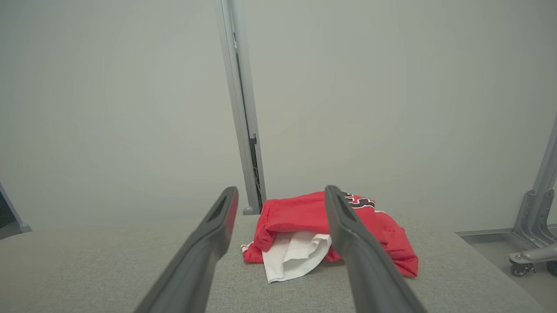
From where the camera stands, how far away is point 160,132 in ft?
2.253

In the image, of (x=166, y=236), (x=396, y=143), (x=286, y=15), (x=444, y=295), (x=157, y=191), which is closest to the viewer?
(x=444, y=295)

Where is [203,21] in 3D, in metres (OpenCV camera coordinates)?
(-0.206, -0.427, 0.589)

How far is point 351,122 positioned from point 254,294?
1.872 ft

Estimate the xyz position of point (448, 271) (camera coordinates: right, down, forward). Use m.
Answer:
(0.230, 0.133, 0.280)

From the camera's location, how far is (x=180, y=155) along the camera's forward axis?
711 millimetres

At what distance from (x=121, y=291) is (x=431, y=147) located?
0.844 m

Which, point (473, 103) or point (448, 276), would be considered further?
point (473, 103)

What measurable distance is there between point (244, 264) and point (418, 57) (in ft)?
2.321

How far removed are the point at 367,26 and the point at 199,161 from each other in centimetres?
64.3

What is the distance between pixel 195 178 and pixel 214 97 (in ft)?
0.909

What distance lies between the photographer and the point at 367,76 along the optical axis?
0.623 metres

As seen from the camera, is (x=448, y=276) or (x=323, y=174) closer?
(x=448, y=276)

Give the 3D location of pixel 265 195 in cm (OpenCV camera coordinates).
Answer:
(-4.4, 8.0, 76.5)

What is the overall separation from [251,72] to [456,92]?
614 millimetres

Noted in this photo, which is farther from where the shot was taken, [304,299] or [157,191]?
[157,191]

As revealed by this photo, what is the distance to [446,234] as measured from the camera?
1.170 ft

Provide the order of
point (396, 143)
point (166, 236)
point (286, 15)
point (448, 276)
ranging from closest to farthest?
point (448, 276) → point (166, 236) → point (286, 15) → point (396, 143)

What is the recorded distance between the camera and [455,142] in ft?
2.183

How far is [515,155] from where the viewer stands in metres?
0.665

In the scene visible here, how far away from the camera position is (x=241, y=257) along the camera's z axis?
1.108ft

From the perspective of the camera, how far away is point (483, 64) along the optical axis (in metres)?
0.587

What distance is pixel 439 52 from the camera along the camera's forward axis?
588mm
